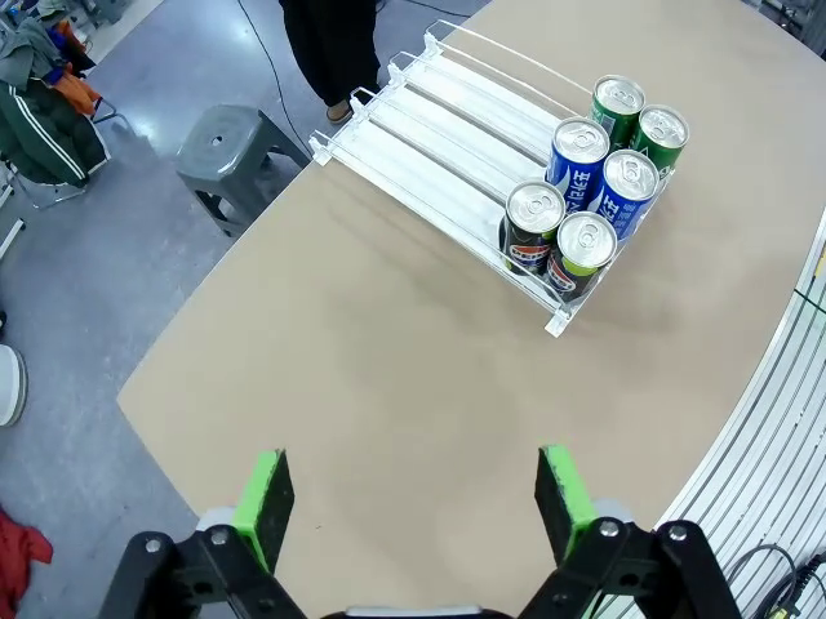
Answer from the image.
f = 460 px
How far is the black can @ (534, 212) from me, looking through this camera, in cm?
38.6 centimetres.
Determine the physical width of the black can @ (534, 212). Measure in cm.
4.5 centimetres.
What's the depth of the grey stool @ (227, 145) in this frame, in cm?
120.3 centimetres.
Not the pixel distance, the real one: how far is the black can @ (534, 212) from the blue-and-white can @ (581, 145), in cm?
7.7 centimetres.
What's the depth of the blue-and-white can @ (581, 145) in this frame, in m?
0.377 metres.
